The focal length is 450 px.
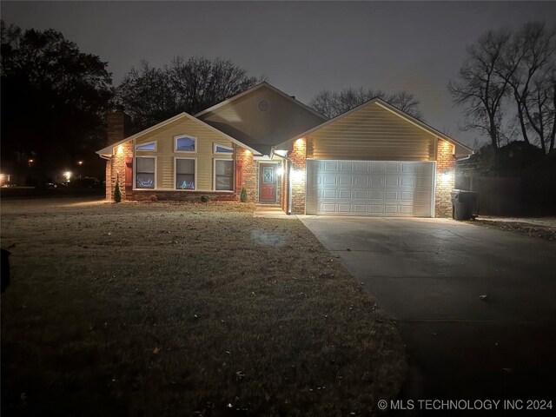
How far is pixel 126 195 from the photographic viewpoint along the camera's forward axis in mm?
22891

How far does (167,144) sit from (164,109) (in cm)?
2353

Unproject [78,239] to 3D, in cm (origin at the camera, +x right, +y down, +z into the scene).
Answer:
(-457, 71, 1038)

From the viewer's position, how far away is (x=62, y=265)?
24.3 feet

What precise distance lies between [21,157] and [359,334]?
206 feet

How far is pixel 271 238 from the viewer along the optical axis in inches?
443

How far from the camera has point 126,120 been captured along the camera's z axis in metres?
26.5

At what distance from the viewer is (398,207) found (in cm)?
1769

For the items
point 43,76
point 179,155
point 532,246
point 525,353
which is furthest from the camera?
point 43,76

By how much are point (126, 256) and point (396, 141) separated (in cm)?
1218

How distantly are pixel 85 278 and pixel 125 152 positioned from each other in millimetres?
17291

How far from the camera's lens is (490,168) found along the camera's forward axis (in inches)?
1281

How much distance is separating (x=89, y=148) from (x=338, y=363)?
164 ft

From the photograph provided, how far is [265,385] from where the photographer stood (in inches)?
145

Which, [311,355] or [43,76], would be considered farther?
[43,76]

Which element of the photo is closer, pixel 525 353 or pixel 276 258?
pixel 525 353

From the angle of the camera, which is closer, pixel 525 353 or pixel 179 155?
pixel 525 353

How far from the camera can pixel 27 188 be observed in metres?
48.8

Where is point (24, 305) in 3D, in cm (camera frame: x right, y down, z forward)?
(-295, 113, 527)

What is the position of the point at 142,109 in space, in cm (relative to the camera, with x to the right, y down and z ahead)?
(-1358, -991, 4550)

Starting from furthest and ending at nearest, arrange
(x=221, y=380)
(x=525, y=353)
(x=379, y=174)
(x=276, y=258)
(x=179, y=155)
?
(x=179, y=155) > (x=379, y=174) > (x=276, y=258) > (x=525, y=353) > (x=221, y=380)

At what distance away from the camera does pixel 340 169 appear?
1758cm

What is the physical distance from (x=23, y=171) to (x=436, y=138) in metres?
60.6
